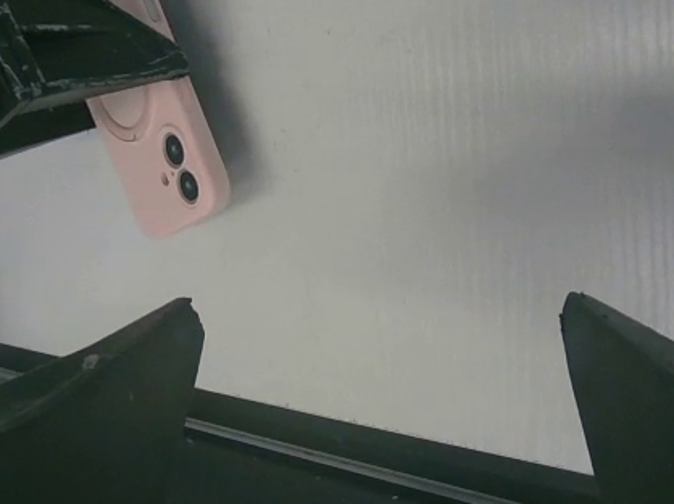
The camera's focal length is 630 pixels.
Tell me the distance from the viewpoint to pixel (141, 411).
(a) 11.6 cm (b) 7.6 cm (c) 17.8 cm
a
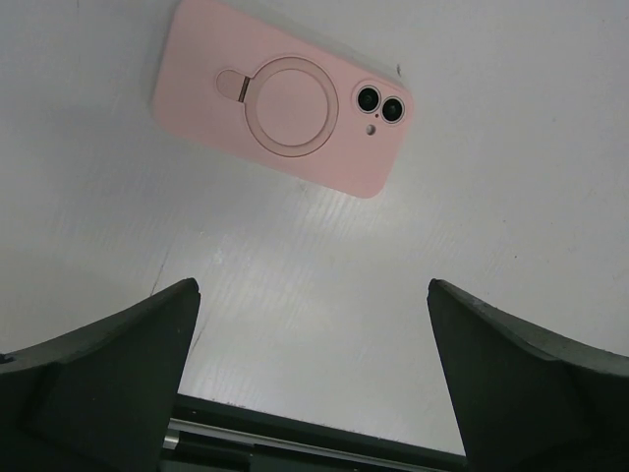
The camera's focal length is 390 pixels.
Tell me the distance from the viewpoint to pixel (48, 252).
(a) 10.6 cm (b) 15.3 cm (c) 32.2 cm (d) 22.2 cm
d
